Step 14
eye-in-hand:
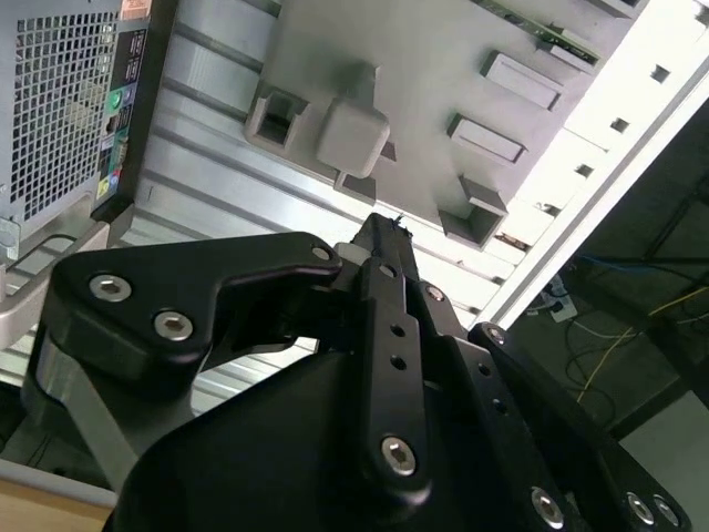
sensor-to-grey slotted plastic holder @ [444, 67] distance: 306 mm
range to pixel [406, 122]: 327 mm
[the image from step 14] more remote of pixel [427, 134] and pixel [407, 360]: pixel [427, 134]
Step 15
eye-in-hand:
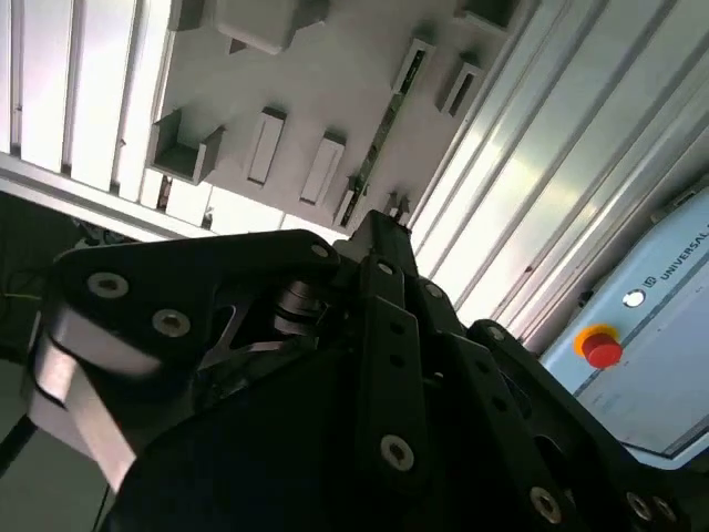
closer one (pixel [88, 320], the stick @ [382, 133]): pixel [88, 320]
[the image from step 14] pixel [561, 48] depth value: 277 mm
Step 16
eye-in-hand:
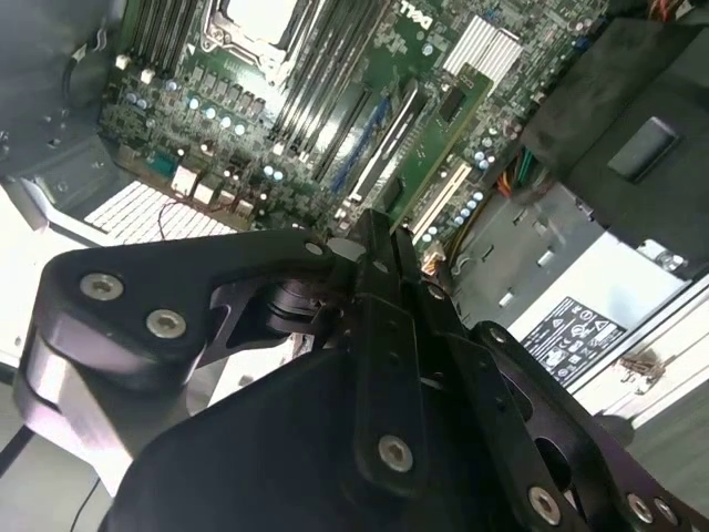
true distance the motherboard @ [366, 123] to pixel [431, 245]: 128 mm
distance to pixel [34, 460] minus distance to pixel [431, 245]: 1165 mm
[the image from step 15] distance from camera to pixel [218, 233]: 384 mm
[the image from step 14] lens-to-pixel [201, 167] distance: 360 mm
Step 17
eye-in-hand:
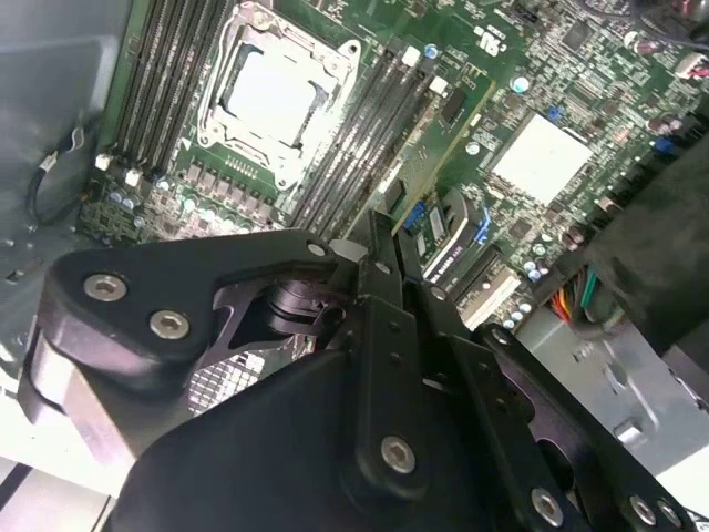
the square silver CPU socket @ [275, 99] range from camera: 258 mm
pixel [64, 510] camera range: 1545 mm
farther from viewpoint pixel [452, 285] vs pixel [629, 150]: pixel [452, 285]
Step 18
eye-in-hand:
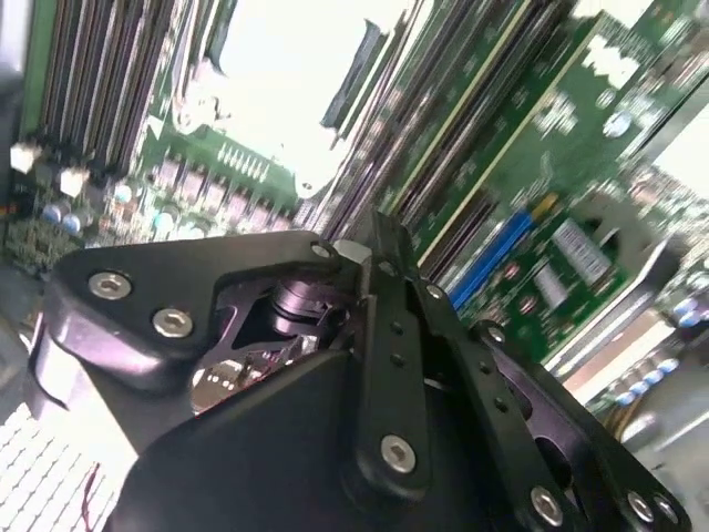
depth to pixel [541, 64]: 147 mm
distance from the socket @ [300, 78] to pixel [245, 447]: 136 mm
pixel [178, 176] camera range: 189 mm
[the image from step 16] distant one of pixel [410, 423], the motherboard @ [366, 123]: the motherboard @ [366, 123]
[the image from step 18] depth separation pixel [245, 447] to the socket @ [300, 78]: 99 mm
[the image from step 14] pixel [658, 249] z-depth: 1265 mm
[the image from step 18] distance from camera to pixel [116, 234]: 207 mm
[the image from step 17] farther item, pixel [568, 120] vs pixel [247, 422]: pixel [568, 120]
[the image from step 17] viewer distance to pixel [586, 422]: 98 mm
